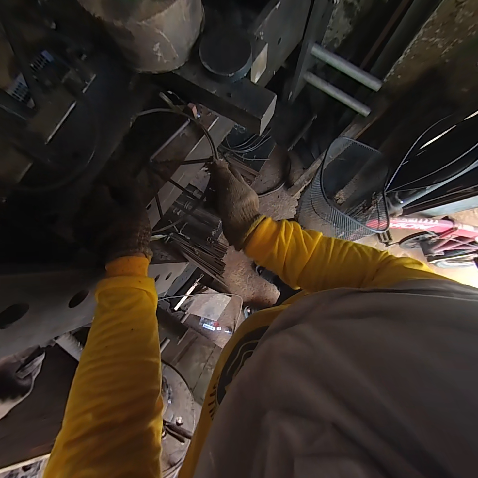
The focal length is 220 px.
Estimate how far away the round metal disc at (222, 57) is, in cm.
34.5
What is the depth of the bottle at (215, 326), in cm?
130.3
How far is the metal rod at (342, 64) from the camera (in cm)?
64.6
